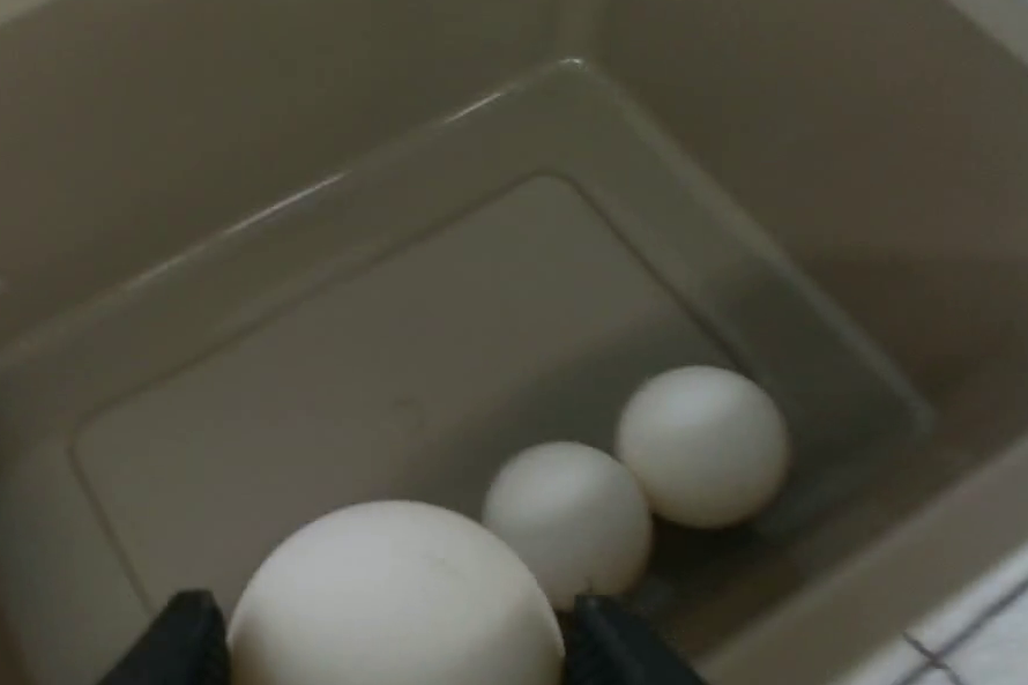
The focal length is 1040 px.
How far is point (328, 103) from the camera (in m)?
0.312
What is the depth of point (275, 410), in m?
0.298
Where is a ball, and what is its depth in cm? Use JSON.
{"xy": [701, 425], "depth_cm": 24.8}
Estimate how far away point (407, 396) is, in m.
0.297
